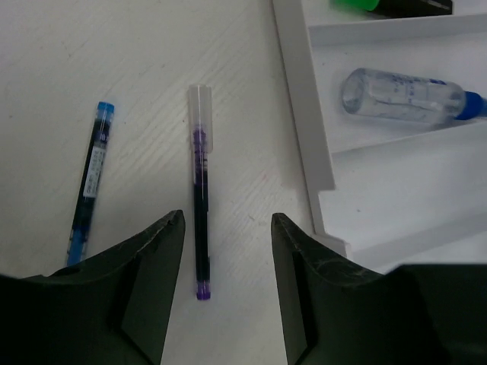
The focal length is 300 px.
> Which half of the photo, left or right, would you crop off to get rid of the blue pen at 90,186?
left
> To drag the blue pen at 90,186 away from the purple pen at 201,228, should I pull it rightward in the picture?
no
